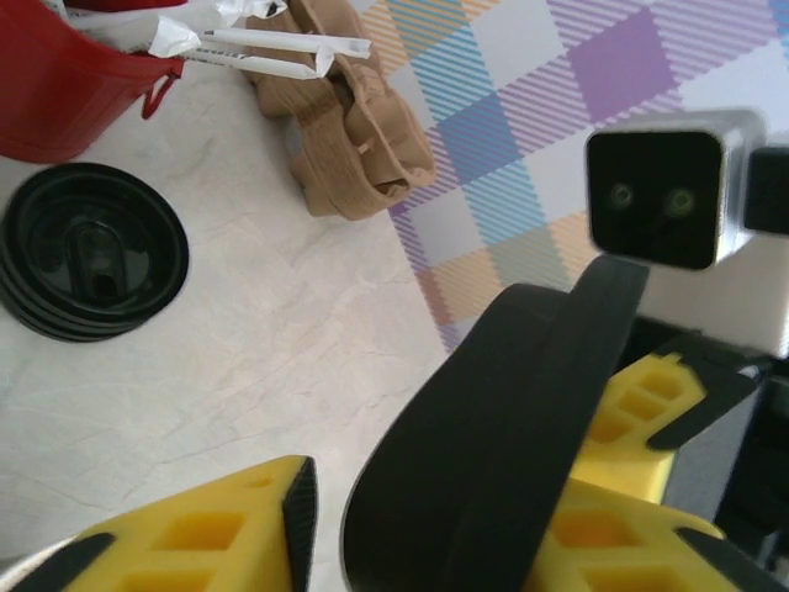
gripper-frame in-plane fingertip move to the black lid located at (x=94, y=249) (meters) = left by 0.16 / down by 0.02
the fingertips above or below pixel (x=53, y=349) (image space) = below
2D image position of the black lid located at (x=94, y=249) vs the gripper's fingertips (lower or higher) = higher
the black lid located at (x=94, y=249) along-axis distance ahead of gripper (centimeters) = 19
